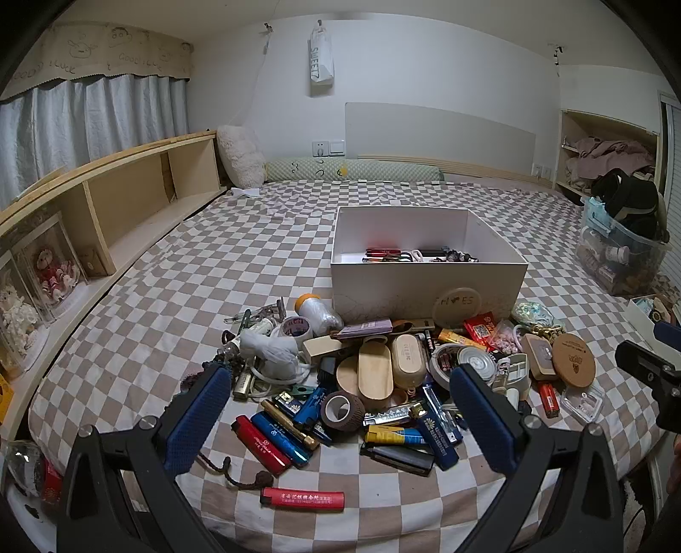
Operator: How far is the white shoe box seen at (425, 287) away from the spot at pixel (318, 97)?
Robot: 123.3 centimetres.
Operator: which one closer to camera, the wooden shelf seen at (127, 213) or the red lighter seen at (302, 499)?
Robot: The red lighter.
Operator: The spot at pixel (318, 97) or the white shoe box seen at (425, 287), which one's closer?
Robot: The white shoe box seen at (425, 287).
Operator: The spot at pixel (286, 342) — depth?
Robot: 30.3 centimetres.
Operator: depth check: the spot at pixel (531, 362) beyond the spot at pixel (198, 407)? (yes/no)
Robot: Yes.
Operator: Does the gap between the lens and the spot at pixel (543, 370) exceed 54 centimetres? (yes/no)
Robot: No.
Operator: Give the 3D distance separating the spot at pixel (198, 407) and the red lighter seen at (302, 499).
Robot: 18.3 centimetres.
